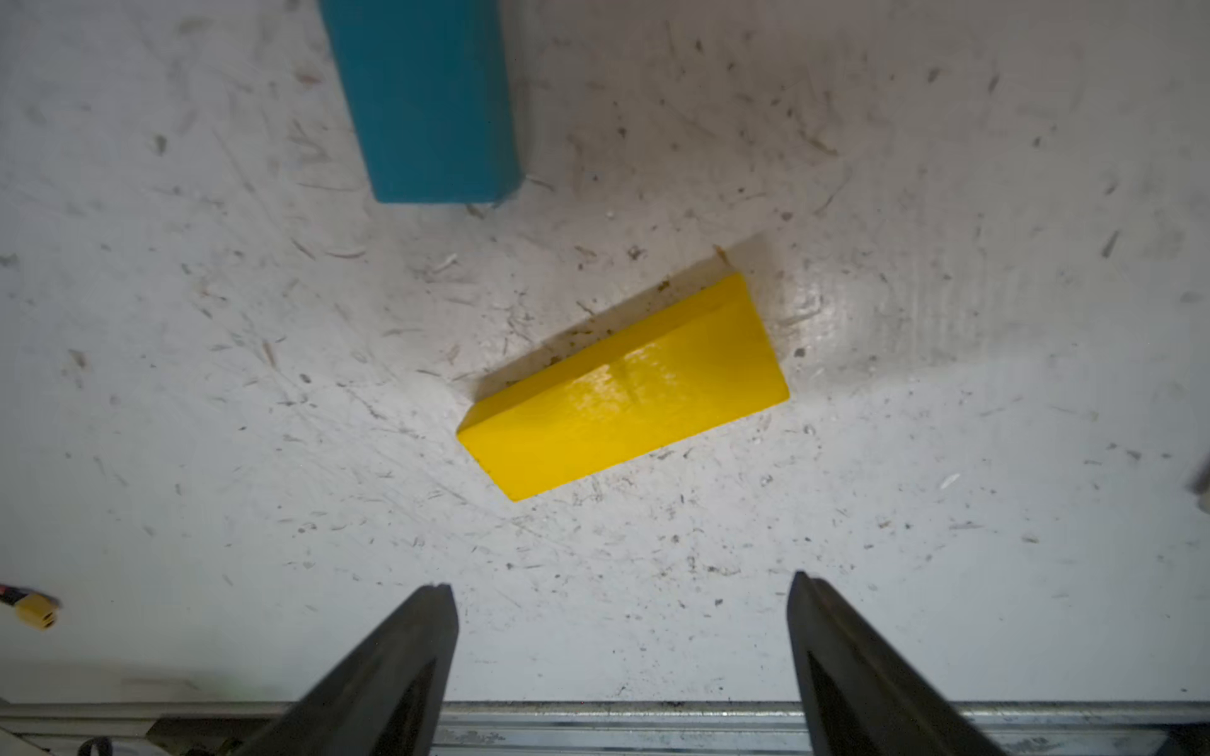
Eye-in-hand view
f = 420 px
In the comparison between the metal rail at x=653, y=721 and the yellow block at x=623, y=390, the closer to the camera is the yellow block.
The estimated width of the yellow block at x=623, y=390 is 3 cm.
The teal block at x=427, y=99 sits 8 cm from the camera.
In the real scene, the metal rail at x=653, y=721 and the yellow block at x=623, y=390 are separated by 20 cm, point to point.
